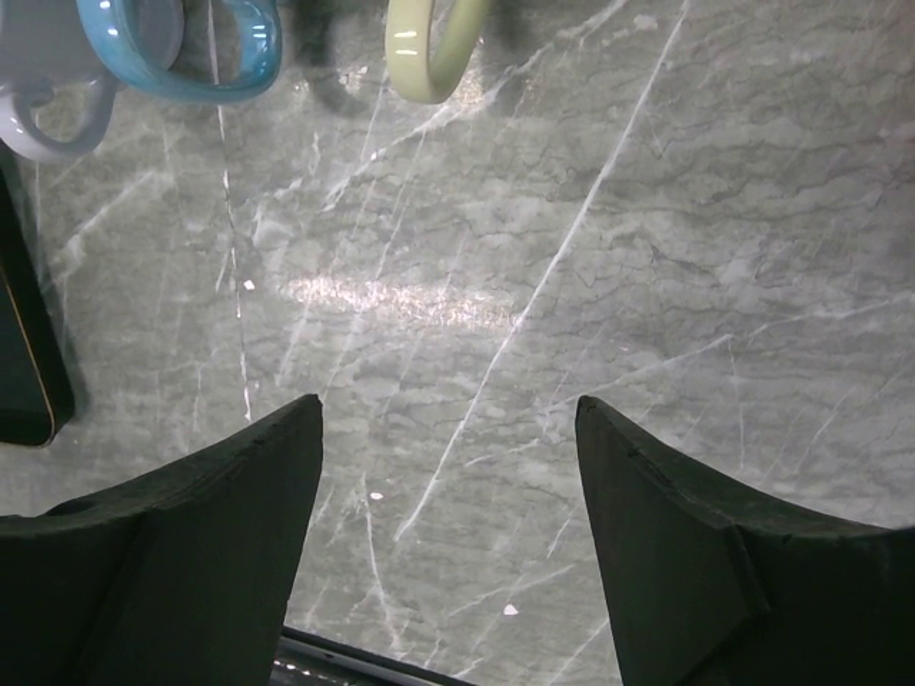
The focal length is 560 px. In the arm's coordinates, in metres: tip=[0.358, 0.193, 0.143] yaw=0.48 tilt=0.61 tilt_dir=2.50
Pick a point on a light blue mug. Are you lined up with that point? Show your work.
Light blue mug: pixel (109, 20)
Going straight down, the gripper lands at: (538, 294)
Error right in the picture ≈ -0.114 m
Error up in the picture ≈ 0.102 m
Picture right, in the arm's axes = (cos(yaw), sin(yaw)) = (cos(0.48), sin(0.48)) = (0.887, 0.462)
Picture up, in the arm's axes = (-sin(yaw), cos(yaw)) = (-0.462, 0.887)
Move = error right * picture right + error up * picture up = -0.114 * (0.887, 0.462) + 0.102 * (-0.462, 0.887) = (-0.148, 0.038) m
Goal = tip + move = (0.358, 0.193) + (-0.148, 0.038) = (0.210, 0.231) m
Length of the move = sqrt((-0.148)^2 + 0.038^2) = 0.153 m
Lined up (within 0.02 m)? 0.153 >= 0.02, so no
